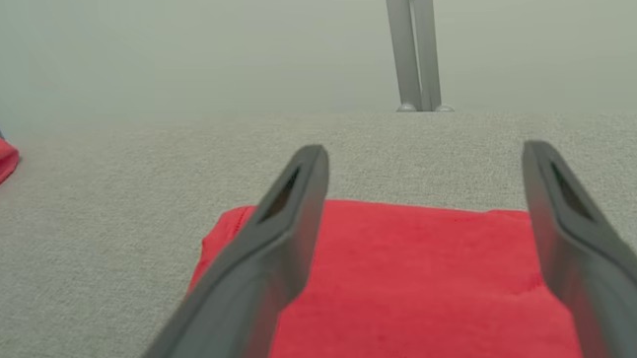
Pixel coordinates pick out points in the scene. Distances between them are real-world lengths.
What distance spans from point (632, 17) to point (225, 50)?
2.309ft

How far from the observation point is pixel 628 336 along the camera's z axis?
0.063m

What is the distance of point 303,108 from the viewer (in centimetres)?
94.5

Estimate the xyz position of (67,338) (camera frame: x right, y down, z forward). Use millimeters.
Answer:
(-149, 95, 336)

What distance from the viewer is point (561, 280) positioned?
0.082m

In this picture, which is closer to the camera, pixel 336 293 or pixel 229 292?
pixel 229 292

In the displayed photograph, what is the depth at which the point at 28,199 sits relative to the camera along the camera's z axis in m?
0.508

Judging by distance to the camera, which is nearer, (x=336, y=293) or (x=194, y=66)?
(x=336, y=293)

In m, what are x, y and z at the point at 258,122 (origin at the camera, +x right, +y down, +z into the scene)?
(-0.065, -0.064, 0.571)

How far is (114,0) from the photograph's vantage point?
37.98 inches

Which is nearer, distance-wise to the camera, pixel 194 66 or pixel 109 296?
pixel 109 296

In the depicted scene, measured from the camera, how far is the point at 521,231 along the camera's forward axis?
261 mm

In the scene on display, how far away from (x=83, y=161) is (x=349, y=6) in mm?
466

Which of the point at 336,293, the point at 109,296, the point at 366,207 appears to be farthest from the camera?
the point at 109,296

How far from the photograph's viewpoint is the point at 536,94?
751mm

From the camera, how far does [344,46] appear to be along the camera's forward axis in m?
0.845

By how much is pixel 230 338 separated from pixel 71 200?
0.460 meters

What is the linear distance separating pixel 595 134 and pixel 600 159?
0.159 ft

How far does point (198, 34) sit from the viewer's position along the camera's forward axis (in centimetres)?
93.9

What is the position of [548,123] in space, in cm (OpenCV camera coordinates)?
(21.9, -5.1, 43.5)

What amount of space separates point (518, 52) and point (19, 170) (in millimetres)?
678

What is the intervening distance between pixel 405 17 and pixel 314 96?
0.237 m

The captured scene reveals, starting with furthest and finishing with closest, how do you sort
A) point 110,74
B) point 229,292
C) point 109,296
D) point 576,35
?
point 110,74, point 576,35, point 109,296, point 229,292
